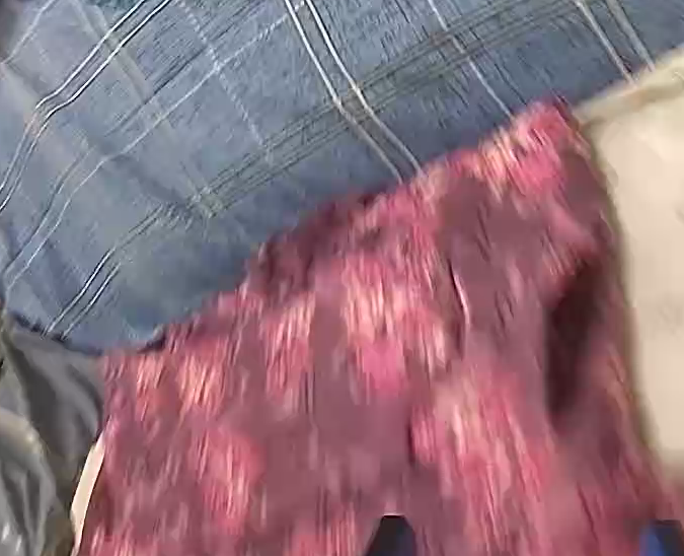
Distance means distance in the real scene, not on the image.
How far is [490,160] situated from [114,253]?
1.245ft

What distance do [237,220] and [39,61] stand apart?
0.253 m

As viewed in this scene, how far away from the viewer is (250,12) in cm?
38.9

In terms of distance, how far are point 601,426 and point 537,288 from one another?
70mm

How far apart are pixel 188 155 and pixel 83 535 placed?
0.306m

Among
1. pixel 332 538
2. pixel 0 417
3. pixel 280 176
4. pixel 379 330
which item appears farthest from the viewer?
pixel 0 417

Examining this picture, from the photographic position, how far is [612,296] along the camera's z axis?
231mm

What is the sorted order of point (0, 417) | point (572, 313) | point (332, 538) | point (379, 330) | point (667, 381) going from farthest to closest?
point (0, 417)
point (379, 330)
point (332, 538)
point (572, 313)
point (667, 381)

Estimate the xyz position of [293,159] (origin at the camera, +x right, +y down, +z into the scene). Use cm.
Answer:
(-3.6, -8.1, 42.8)

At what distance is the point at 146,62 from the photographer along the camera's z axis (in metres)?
0.445

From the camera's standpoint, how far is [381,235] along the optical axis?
36.5cm

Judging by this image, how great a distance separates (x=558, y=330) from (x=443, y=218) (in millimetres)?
113

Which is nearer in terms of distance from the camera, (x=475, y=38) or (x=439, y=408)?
(x=439, y=408)

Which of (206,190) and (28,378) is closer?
(206,190)

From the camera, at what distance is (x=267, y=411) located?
363 mm

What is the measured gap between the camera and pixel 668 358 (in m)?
0.203

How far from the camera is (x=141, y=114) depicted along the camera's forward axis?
47.0 centimetres

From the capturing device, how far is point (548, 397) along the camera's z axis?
0.712 feet

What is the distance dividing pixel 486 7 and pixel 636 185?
0.440 feet

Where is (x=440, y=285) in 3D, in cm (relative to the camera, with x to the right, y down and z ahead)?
(4.7, 0.4, 29.9)

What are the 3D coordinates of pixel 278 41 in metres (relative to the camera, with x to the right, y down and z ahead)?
(-0.049, -0.154, 0.390)

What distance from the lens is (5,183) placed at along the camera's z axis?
0.593 metres

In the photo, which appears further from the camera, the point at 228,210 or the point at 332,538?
the point at 228,210
